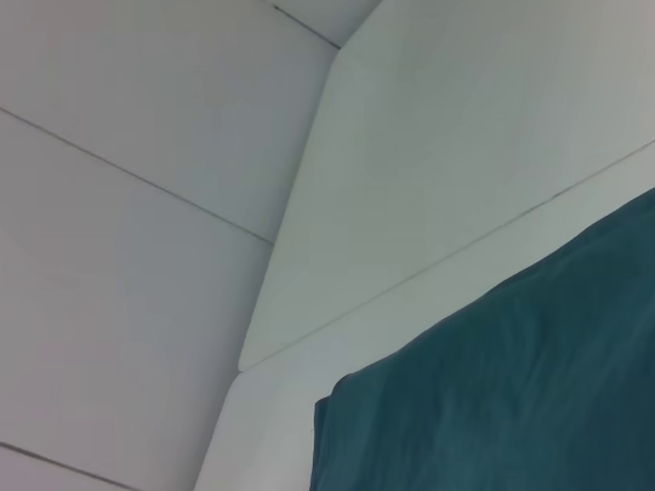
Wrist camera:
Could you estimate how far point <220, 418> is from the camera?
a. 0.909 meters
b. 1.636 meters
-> a
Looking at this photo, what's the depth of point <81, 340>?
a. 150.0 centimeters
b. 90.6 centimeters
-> b
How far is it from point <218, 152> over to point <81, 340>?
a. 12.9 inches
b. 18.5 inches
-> a
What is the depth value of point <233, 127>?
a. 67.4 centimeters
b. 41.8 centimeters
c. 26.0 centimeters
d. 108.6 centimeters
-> d
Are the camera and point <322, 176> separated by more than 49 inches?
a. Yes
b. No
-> b
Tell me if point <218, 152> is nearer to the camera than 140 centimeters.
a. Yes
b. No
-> a
